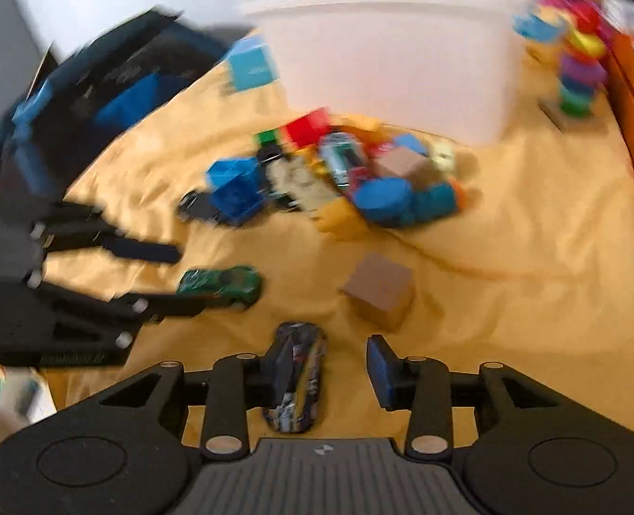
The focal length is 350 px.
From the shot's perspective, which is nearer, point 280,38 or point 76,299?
point 76,299

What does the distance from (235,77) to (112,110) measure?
43.1cm

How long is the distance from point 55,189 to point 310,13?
48.8cm

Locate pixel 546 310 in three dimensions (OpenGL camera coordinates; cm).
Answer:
(13.3, -3.1, -17.0)

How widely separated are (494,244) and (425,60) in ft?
0.50

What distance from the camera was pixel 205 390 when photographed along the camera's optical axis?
0.295 feet

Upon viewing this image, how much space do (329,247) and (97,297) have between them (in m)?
0.15

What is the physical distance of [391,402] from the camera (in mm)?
96

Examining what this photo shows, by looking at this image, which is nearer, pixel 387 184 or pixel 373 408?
pixel 373 408

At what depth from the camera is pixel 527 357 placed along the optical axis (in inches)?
6.25

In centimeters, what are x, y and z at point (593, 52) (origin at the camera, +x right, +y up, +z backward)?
(25.3, 19.2, -20.4)

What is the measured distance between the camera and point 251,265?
25.2 cm

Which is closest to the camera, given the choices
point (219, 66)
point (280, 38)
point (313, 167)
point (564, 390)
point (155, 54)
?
point (564, 390)

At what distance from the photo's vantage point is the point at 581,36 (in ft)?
0.66

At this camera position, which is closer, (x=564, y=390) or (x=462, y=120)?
(x=564, y=390)

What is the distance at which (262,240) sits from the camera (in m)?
0.26

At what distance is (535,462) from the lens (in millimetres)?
43

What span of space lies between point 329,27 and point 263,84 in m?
0.21

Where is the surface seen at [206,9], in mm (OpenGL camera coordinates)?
(-374, 818, -904)

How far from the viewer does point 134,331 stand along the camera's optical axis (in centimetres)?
16.2

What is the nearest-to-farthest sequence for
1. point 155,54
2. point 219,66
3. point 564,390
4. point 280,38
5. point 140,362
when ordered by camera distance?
point 564,390, point 140,362, point 280,38, point 219,66, point 155,54

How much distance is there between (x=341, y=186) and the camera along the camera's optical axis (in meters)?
0.25

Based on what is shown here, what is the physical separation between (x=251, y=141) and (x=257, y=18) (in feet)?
0.44
